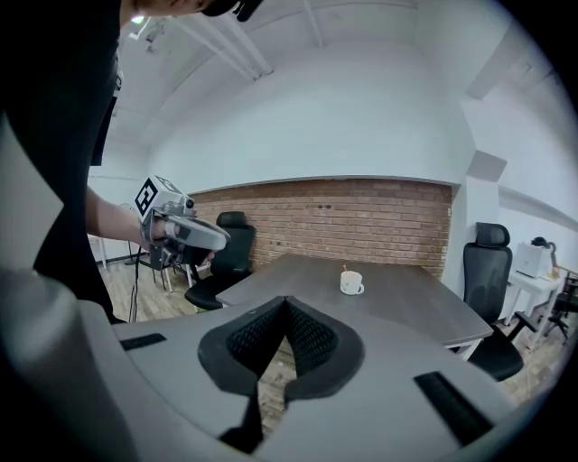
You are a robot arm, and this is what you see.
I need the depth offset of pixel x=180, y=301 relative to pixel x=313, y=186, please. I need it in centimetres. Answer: By about 28.9 cm.
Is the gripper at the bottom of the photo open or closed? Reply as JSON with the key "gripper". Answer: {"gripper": "open"}
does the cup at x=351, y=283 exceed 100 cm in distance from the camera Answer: No
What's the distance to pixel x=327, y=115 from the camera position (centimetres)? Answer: The depth is 90.8 cm.
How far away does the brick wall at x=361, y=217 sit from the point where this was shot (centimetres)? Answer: About 102.6 cm.
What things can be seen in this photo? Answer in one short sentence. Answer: A table with a white mug on it, black office chairs, a brick wall, a person holding a device, and the gripper's jaws are in view.
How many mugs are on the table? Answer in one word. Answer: One
